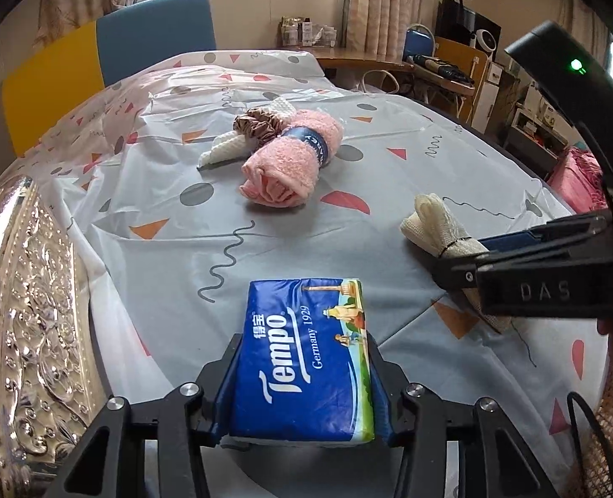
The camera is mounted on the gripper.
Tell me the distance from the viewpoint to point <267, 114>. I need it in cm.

~22.1 centimeters.

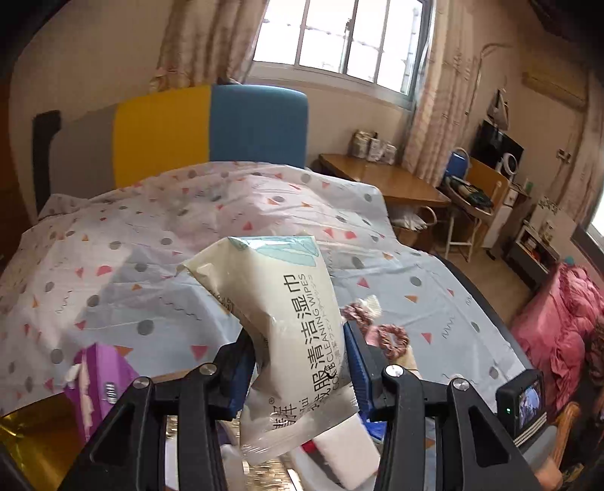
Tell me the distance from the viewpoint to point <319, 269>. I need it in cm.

~10.9 centimeters.

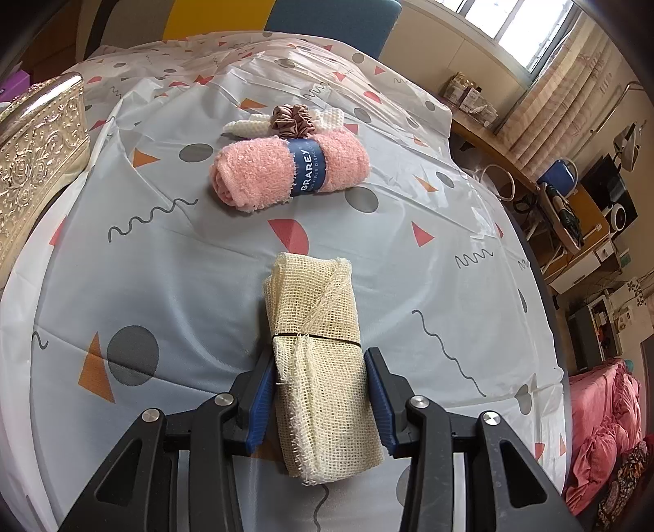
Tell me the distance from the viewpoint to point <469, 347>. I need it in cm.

~16.4 centimeters.

